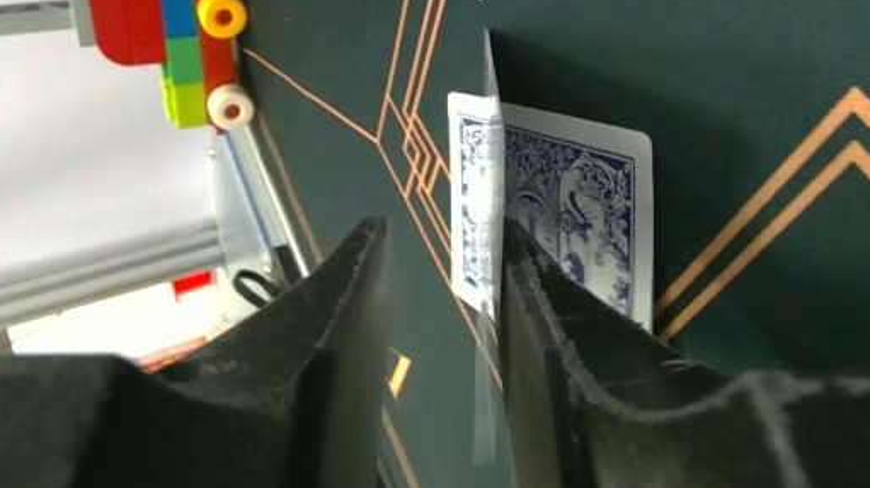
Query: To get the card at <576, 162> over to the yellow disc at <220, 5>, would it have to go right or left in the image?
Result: left
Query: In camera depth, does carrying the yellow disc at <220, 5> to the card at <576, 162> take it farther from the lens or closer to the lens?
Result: closer
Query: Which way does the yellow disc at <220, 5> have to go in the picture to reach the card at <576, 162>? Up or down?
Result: down
